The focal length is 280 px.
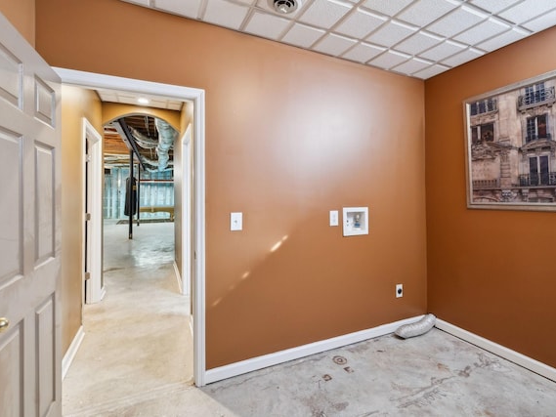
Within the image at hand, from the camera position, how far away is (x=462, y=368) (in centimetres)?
217

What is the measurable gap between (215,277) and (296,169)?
108 centimetres

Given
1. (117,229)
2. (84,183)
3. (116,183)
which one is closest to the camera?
(84,183)

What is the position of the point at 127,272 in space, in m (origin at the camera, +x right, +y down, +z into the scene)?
(-2.73, 1.17, 5.08)

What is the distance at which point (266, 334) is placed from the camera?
222 cm

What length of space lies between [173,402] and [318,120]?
7.74 feet

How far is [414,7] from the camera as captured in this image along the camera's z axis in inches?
70.4

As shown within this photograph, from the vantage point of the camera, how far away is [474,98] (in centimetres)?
248

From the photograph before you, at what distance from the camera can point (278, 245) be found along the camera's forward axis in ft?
7.43

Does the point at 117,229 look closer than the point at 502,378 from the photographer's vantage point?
No

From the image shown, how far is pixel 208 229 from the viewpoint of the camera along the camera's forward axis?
6.64ft

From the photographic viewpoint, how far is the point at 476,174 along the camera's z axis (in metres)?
2.49

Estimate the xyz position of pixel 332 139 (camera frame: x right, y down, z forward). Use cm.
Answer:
(49, -62, 248)

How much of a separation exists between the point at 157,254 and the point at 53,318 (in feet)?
17.8

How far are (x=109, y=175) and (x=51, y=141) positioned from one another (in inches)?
588

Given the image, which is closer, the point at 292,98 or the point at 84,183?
the point at 292,98

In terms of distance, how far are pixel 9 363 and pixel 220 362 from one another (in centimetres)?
125

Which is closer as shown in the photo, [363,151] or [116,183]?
[363,151]

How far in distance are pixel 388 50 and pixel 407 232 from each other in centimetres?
173

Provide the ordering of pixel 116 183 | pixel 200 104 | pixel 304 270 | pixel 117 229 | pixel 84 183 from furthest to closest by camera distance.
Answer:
pixel 116 183 > pixel 117 229 > pixel 84 183 > pixel 304 270 > pixel 200 104

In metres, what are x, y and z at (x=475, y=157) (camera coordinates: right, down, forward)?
(1.78, -0.46, 2.50)

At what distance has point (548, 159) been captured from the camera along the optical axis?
6.67 feet

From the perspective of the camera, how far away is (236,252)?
2.12 metres
